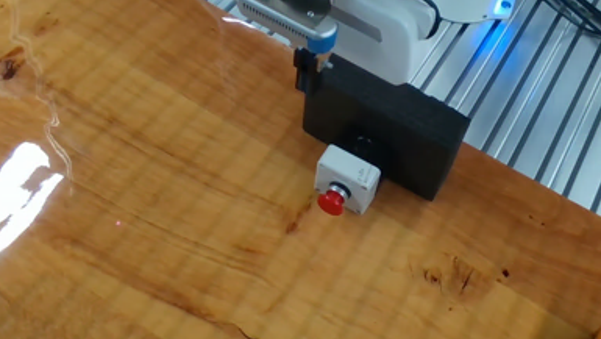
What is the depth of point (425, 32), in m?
0.54
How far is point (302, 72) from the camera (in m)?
0.66
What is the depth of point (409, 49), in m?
0.55
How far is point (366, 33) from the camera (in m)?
0.56
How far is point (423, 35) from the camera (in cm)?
54.3
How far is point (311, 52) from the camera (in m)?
0.64
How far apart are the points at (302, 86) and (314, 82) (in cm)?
1.4
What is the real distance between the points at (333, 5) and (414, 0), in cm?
6.8
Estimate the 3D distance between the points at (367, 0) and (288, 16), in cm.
8.6
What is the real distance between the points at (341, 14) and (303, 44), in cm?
9.1
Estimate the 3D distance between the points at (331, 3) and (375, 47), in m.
0.05
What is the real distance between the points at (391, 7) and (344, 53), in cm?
6.8
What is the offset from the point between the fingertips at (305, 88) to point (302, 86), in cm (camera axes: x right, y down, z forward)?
-0.2, -0.1, -1.4
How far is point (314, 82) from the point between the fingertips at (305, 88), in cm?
2.2
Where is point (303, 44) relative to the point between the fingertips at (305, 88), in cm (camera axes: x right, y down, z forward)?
0.1, -3.8, -4.3
